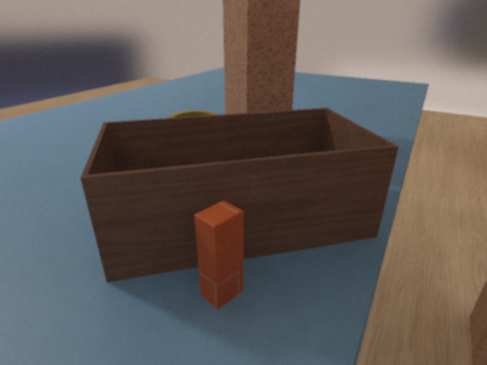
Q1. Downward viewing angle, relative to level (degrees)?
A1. 27

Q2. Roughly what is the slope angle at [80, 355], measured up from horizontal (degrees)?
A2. 0

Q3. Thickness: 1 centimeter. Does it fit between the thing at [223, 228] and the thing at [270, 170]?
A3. yes

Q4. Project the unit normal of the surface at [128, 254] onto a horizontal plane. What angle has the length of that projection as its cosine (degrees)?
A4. 0

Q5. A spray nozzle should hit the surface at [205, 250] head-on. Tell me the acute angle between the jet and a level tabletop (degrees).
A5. 0

